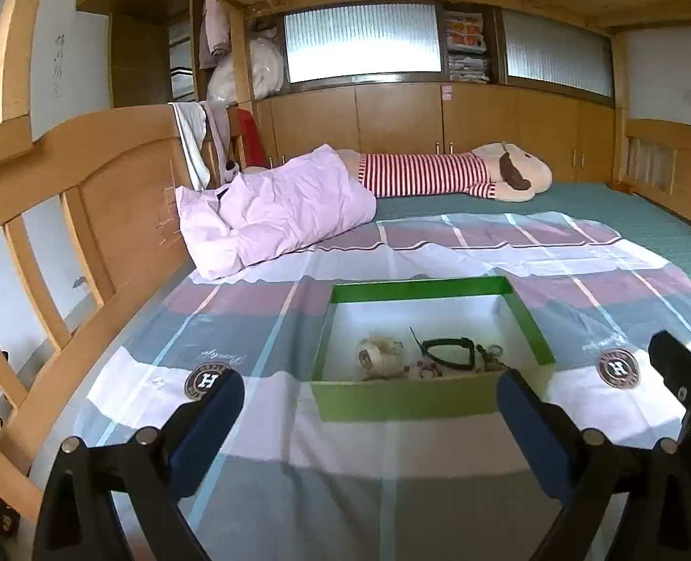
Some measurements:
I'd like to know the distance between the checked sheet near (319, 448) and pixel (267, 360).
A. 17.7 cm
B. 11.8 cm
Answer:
A. 17.7 cm
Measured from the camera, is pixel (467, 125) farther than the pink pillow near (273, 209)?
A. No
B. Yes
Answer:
B. Yes
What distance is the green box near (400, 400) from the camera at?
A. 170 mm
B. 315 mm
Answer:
B. 315 mm
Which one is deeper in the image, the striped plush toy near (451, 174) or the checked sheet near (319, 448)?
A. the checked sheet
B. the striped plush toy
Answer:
B. the striped plush toy
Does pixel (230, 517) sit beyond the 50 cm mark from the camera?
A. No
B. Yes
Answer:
A. No
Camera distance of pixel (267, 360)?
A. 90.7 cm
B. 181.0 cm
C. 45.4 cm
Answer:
C. 45.4 cm
